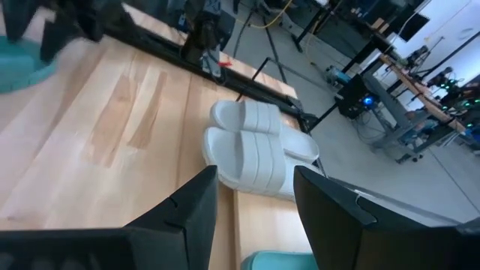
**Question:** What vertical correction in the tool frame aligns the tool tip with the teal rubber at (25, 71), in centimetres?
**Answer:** About 1.5cm up.

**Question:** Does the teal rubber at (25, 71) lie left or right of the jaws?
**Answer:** Left, I think.

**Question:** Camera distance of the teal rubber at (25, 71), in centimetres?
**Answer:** 35.1cm from the camera.

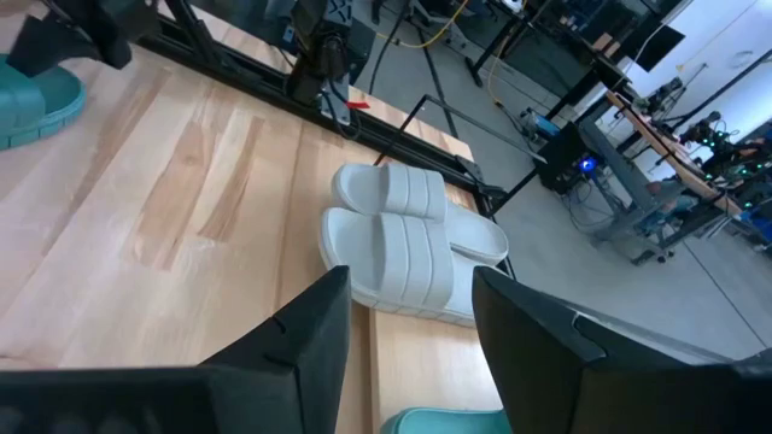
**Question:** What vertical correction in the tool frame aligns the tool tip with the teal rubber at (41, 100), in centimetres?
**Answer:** About 2.8cm up.

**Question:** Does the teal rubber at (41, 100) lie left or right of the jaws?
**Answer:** Left, I think.

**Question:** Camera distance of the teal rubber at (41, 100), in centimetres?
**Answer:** 34.8cm from the camera.

